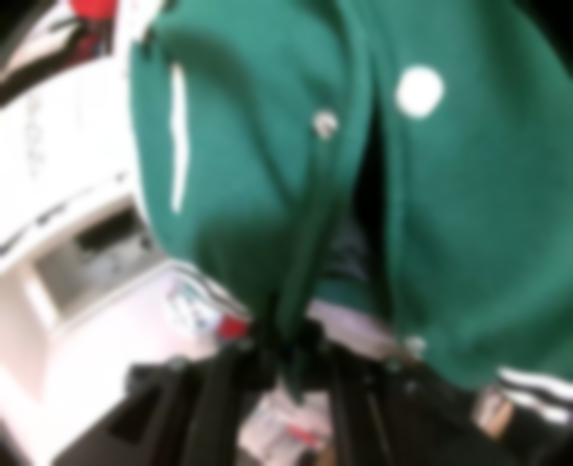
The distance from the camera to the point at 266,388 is 7.2 centimeters.
